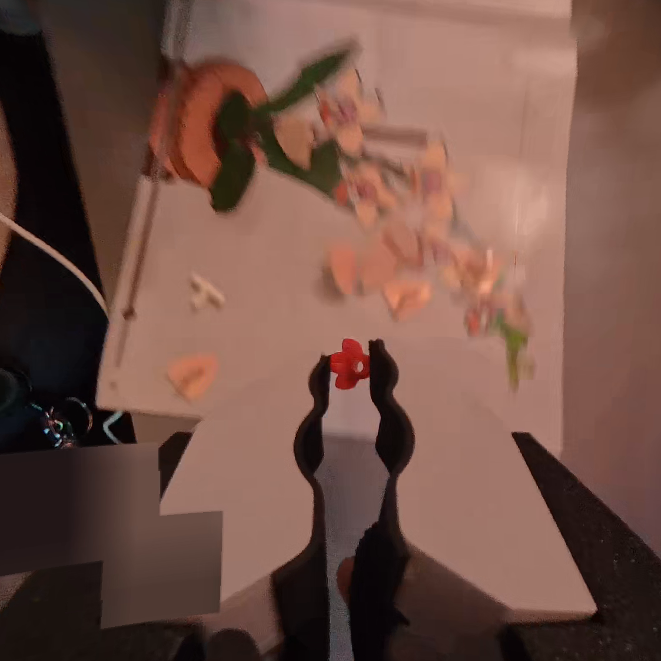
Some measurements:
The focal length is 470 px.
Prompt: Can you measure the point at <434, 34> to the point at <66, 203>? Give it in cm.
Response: 19.7 cm.

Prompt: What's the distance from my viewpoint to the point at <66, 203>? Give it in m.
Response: 0.262 m.

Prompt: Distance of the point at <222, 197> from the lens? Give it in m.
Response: 0.207 m.

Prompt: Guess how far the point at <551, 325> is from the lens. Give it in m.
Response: 0.188 m.

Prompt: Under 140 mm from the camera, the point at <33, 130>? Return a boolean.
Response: False

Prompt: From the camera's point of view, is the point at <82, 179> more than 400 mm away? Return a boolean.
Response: False

